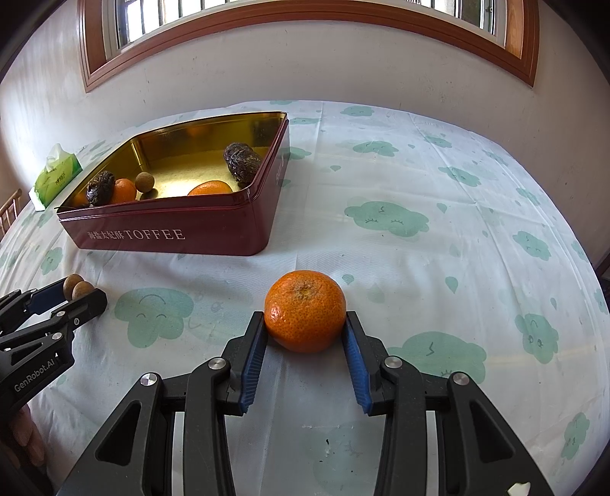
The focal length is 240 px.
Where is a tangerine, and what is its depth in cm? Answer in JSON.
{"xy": [305, 310], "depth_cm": 10.2}
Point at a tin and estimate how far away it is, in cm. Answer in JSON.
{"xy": [171, 233], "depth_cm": 14.7}
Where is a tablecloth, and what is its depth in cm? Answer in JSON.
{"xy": [419, 267], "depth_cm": 15.3}
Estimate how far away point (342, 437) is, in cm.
8.8
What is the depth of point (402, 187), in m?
0.22
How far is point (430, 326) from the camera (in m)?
0.12
